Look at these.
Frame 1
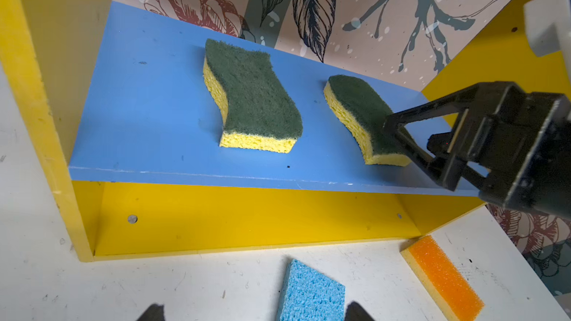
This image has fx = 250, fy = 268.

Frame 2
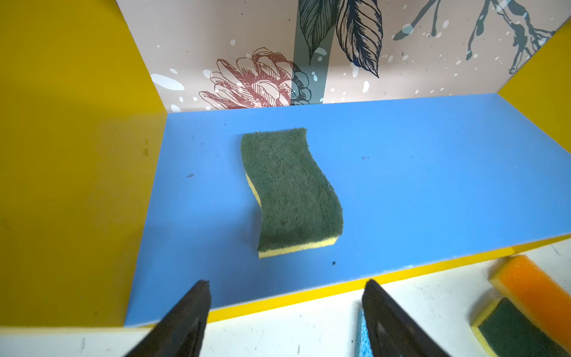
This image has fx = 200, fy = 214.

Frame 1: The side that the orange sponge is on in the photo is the right.
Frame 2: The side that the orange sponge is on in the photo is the right.
